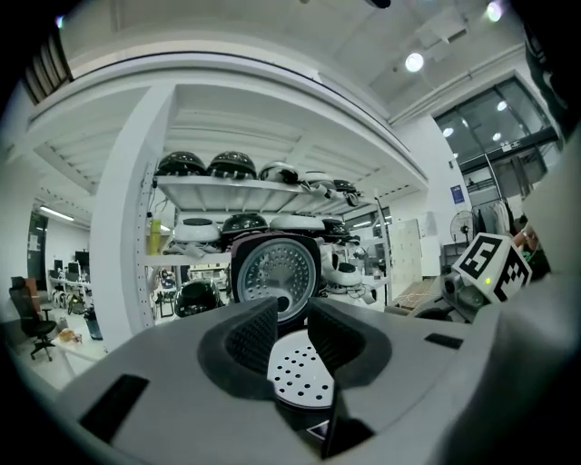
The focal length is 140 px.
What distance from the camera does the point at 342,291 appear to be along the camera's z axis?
1.00 metres

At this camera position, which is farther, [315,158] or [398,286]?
[398,286]

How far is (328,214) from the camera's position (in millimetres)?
1758

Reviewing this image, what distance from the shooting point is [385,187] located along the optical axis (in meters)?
3.43

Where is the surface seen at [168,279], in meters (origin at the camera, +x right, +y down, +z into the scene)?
(-2.865, 1.137, 2.435)

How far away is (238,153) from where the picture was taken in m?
0.72

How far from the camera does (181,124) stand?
1.06m

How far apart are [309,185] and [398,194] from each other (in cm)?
422.1

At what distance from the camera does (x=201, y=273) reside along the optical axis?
4172 mm

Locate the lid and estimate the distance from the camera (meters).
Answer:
[274,272], 0.347 meters

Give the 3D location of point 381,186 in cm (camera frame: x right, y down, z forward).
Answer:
(250.9, -122.6, 336.4)

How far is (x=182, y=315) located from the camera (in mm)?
579

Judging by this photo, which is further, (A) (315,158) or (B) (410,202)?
(B) (410,202)

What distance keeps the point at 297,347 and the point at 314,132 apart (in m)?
1.73

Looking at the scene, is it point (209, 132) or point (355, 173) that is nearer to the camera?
point (209, 132)

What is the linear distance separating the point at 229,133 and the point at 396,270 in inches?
194.55

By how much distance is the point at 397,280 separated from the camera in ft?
10.87

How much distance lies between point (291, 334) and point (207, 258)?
52.3 cm
